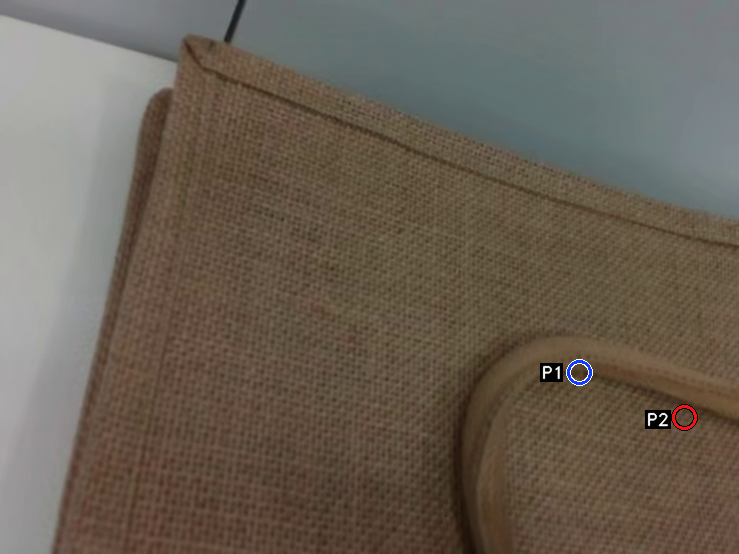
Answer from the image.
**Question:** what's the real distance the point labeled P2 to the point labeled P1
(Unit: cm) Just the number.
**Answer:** 6.2

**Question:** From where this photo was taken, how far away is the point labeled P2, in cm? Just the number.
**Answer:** 34.2

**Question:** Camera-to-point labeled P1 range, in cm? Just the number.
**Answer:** 32.5

